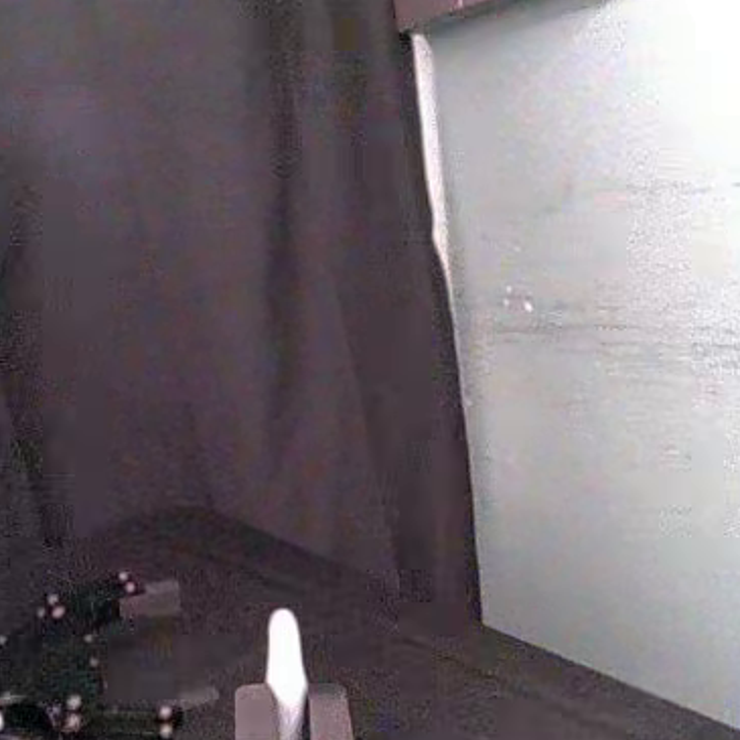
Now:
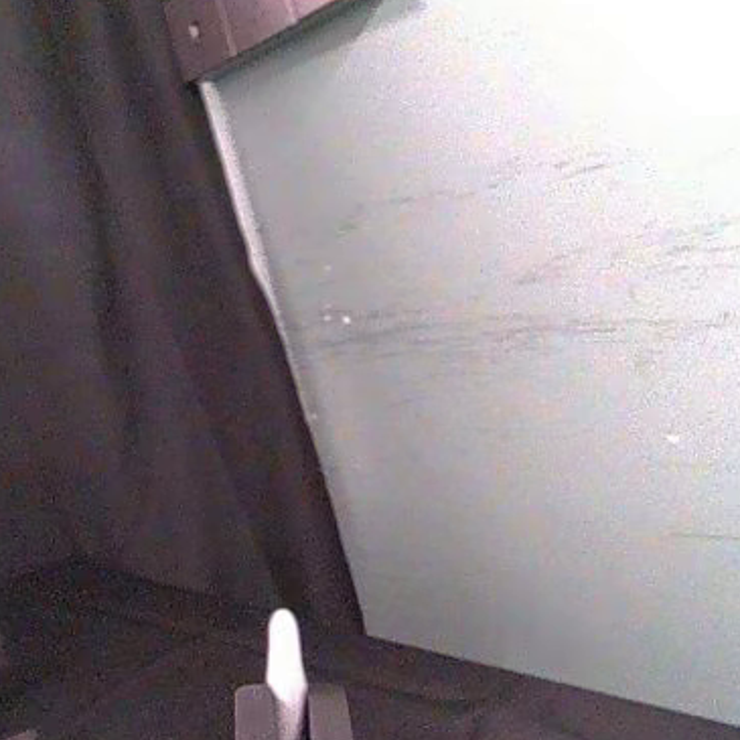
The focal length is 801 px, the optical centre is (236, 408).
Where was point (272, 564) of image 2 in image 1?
[398, 547]
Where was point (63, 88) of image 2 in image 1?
[271, 23]
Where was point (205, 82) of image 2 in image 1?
[418, 34]
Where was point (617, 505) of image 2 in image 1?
out of view
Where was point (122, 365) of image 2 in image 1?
[282, 320]
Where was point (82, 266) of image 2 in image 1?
[259, 212]
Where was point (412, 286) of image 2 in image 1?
[613, 282]
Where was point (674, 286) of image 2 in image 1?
out of view
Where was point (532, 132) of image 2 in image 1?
out of view
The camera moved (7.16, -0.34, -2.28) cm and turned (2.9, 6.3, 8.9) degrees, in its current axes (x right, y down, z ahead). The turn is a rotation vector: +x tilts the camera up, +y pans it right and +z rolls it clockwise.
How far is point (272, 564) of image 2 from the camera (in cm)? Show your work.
In image 1: (398, 547)
Lens distortion: small
With the camera's turn undone = (398, 547) rotated by (-2.9, -6.3, -8.9) degrees = (332, 566)
Parallax in x = 332 - 272 = 60 px
Pixels from centre = 332 - 236 = 96 px
Depth = (focal length * move right - pixels from centre * move ahead) / parallax = (801 * 7.16 - 96 * (-2.28)) / 60 = (5735.16 - (-218.88)) / 60 = 5954.04 / 60 = 99.2 cm
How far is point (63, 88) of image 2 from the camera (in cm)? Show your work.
In image 1: (271, 23)
Lens distortion: small
With the camera's turn undone = (271, 23) rotated by (-2.9, -6.3, -8.9) degrees = (127, 76)
Parallax in x = 127 - 63 = 64 px
Pixels from centre = 127 - 236 = -109 px
Depth = (focal length * move right - pixels from centre * move ahead) / parallax = (801 * 7.16 - (-109) * (-2.28)) / 64 = (5735.16 - 248.52) / 64 = 5486.64 / 64 = 85.7 cm
